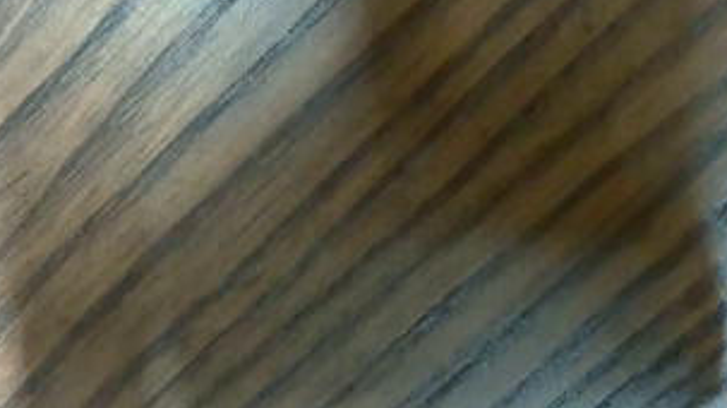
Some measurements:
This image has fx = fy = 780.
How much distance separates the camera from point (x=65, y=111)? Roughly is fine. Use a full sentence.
The distance from the camera to point (x=65, y=111) is 10 cm.

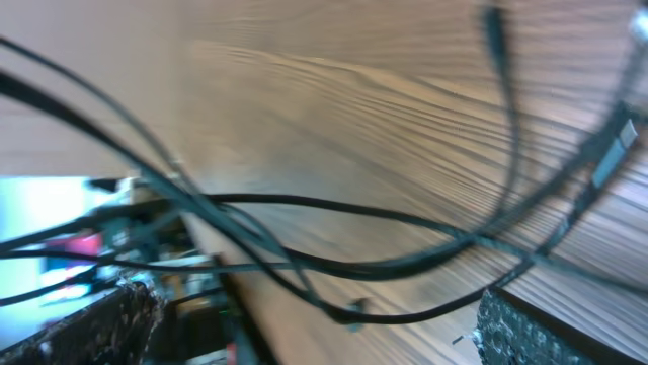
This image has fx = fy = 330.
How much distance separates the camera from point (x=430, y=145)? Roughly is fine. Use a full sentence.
The distance from the camera to point (x=430, y=145) is 23 cm.

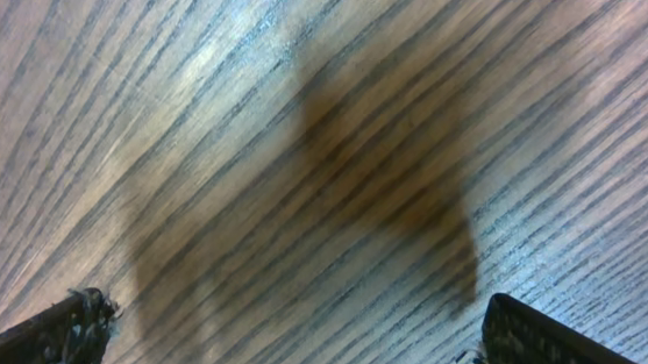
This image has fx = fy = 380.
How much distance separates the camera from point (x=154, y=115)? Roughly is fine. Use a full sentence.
The distance from the camera to point (x=154, y=115) is 10 cm.

